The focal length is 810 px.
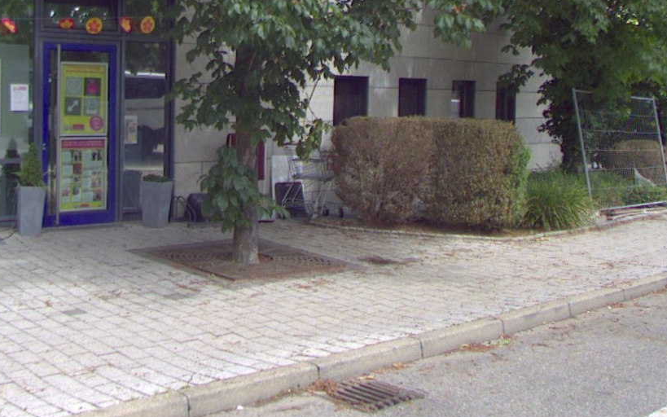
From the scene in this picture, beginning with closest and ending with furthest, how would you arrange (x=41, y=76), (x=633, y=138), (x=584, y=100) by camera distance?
(x=41, y=76) → (x=584, y=100) → (x=633, y=138)

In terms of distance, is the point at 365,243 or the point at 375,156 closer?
the point at 365,243

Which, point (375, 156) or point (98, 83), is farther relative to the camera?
point (375, 156)

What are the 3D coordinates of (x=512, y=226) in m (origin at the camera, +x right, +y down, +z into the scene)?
(2.41, 0.21, 11.84)

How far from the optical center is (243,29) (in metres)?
5.93

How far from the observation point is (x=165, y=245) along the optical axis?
342 inches

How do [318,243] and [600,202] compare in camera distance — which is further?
[600,202]

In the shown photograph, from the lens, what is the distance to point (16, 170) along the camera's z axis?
8904 mm

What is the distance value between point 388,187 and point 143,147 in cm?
321

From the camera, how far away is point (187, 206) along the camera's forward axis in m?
10.3

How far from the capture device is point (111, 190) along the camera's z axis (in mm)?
9835

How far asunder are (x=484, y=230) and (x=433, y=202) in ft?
2.39

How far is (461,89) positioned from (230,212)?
27.0ft

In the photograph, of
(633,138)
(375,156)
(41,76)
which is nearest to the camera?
(41,76)

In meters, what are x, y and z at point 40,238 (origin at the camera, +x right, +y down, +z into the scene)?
(-3.20, 0.33, 8.57)

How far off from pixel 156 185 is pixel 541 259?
443 centimetres

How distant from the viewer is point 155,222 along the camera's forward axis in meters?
9.83

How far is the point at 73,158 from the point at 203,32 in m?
3.44

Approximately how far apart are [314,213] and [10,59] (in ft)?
14.4

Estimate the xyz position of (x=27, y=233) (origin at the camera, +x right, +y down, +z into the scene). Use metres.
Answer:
(-3.42, 0.30, 8.75)

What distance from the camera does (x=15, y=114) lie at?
29.4ft

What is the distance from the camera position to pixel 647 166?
17.6 metres

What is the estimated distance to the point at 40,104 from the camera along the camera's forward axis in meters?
9.14
